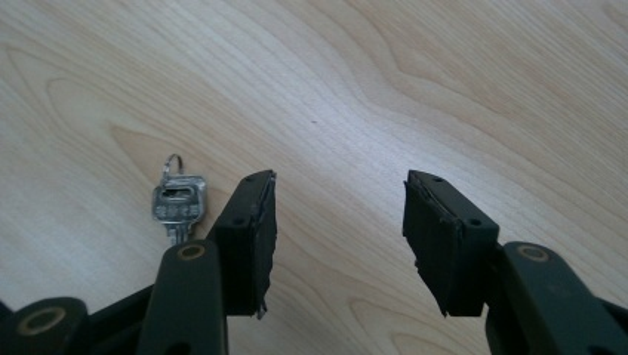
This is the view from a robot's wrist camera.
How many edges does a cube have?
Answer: Twelve edges
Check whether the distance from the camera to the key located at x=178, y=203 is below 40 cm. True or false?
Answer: True
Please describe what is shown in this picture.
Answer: A silver key with a small metal ring lies on a light wood-grain surface, beside the left of two black gripper fingers.
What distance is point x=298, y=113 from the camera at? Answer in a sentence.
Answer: I'd estimate 17.6 cm.
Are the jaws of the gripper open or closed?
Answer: Open
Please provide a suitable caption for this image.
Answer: A robotic gripper above a wooden surface with a metal key.
